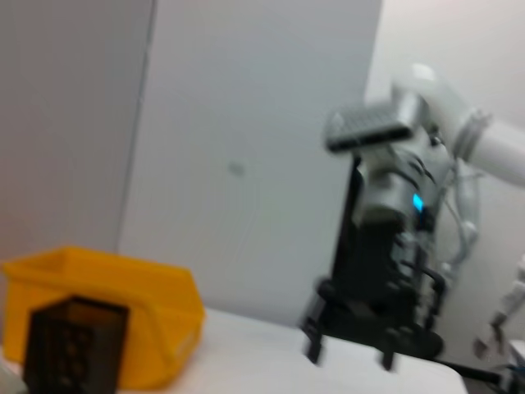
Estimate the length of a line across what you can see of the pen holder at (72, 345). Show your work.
True size ≈ 9.4 cm
Opposite edges: (27, 341), (122, 354)
Size in the image = √((122 - 27)² + (354 - 341)²) = 96 px
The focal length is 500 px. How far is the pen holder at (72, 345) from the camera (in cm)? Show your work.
Depth = focal length × true size / size in the image = 500 × 9.4 / 96 = 49.0 cm
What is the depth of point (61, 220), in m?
0.760
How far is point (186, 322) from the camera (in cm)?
67.5
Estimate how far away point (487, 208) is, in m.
2.665
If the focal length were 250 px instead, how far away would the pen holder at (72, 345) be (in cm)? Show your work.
Depth = focal length × true size / size in the image = 250 × 9.4 / 96 = 24.5 cm
